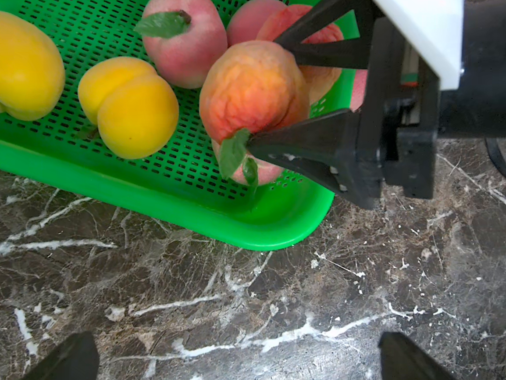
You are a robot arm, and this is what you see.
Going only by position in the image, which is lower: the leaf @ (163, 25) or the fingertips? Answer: the fingertips
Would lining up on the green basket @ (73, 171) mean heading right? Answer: no
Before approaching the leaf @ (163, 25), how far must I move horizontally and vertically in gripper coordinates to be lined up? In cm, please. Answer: 6 cm to the left; 8 cm up
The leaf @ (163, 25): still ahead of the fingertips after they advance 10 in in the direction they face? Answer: no
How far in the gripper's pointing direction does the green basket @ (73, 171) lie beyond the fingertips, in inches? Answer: 4 in
